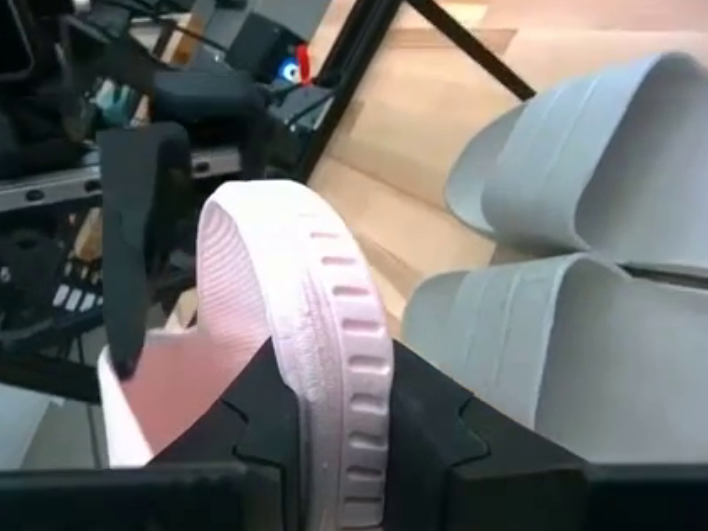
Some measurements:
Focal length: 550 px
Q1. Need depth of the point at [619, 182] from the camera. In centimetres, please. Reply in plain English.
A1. The point at [619, 182] is at a depth of 28.5 centimetres.

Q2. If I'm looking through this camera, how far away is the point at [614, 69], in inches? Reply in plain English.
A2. The point at [614, 69] has a depth from the camera of 11.0 inches.

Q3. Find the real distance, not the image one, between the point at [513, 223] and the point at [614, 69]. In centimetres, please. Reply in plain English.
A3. The Euclidean distance from the point at [513, 223] to the point at [614, 69] measures 8.8 centimetres.

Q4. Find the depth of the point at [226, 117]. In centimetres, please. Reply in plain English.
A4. The z-distance from the camera to the point at [226, 117] is 19.3 centimetres.

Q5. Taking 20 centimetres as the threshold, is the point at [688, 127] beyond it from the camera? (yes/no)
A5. Yes.

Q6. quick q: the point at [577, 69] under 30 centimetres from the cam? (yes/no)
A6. No.

